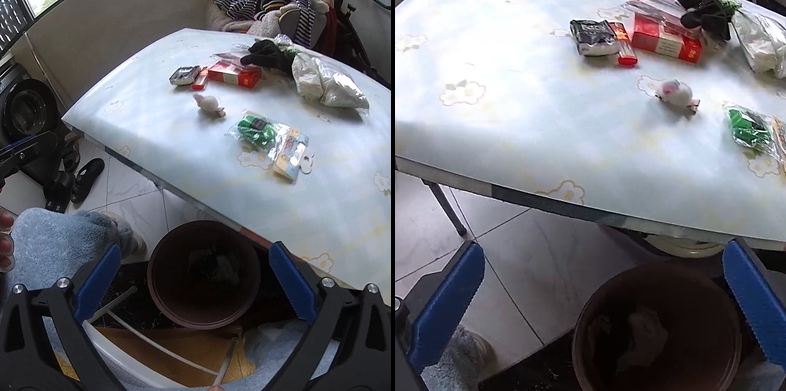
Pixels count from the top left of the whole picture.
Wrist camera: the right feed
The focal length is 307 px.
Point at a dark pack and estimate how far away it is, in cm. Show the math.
Position in the image: (594, 38)
Edge pixels: (572, 38), (616, 38)
Size in the image = 616 - 572 = 44 px
Actual size ≈ 4.7 cm
Distance from the camera = focal length × actual size / size in the image = 307 × 4.7 / 44 = 32.8 cm
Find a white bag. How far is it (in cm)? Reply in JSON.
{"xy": [772, 46], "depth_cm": 35.4}
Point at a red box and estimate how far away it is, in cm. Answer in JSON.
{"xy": [668, 40], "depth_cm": 34.2}
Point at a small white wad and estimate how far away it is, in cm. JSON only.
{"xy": [673, 93], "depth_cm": 28.6}
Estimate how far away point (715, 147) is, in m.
0.280
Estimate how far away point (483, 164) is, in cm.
23.6
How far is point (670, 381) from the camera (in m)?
0.426
